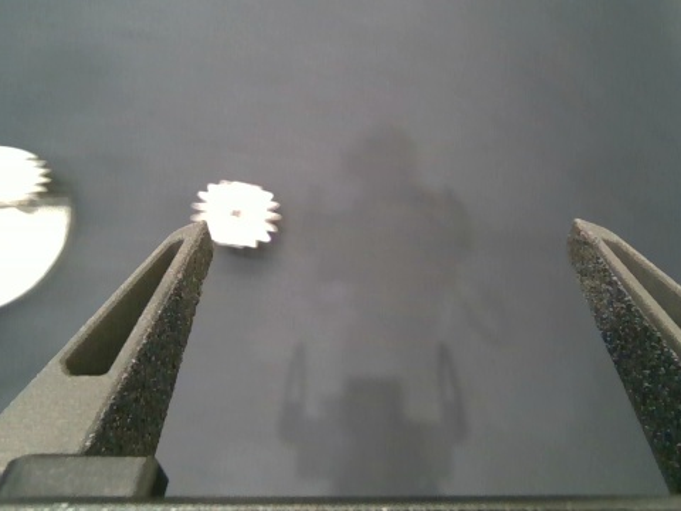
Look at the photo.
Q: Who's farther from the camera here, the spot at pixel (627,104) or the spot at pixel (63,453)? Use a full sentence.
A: Seen from the camera, of the spot at pixel (627,104) and the spot at pixel (63,453) the further one is the spot at pixel (627,104).
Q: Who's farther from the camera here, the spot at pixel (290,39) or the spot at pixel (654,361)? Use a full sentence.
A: Seen from the camera, of the spot at pixel (290,39) and the spot at pixel (654,361) the further one is the spot at pixel (290,39).
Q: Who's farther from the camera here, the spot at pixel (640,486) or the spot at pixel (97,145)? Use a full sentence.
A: Seen from the camera, of the spot at pixel (640,486) and the spot at pixel (97,145) the further one is the spot at pixel (97,145).
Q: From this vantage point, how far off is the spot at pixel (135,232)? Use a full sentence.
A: From the lens, the spot at pixel (135,232) is about 36.8 cm away.
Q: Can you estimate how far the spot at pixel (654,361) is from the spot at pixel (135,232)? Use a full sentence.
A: The segment joining the spot at pixel (135,232) and the spot at pixel (654,361) has a length of 36.1 cm.
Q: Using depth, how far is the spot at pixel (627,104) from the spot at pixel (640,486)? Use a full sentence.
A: The estimated distance from the spot at pixel (640,486) to the spot at pixel (627,104) is 30.2 cm.
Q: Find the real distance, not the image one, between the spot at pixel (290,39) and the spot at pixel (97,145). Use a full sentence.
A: The 3D distance between the spot at pixel (290,39) and the spot at pixel (97,145) comes to 18.9 cm.
